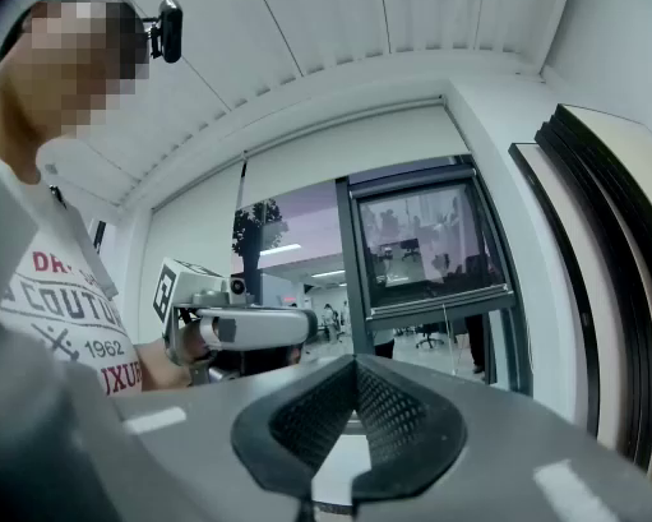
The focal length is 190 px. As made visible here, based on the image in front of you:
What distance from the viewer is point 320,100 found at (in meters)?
1.21

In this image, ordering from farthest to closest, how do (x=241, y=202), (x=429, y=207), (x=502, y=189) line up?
1. (x=241, y=202)
2. (x=429, y=207)
3. (x=502, y=189)

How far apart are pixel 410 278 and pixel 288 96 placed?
1.59m

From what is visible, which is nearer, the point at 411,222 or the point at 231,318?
the point at 231,318

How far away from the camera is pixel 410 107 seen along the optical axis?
1.14 meters

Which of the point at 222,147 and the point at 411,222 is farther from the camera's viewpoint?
the point at 222,147

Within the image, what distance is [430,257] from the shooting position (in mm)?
993

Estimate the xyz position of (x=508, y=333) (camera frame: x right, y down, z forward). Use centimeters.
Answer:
(105.8, 43.9, 79.6)

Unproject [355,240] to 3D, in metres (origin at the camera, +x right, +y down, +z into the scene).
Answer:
(0.167, -0.118, 1.096)

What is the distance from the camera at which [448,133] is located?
1003mm

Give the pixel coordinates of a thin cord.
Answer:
(244, 179)

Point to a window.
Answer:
(437,245)

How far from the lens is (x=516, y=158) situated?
2.001 ft

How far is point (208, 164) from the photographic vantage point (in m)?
1.66

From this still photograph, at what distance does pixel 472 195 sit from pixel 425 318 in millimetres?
822

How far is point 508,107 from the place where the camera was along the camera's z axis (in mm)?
696

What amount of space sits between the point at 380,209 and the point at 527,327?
1078 millimetres

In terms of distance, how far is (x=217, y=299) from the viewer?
0.605 ft

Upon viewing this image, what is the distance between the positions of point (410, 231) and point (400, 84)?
43.39 inches
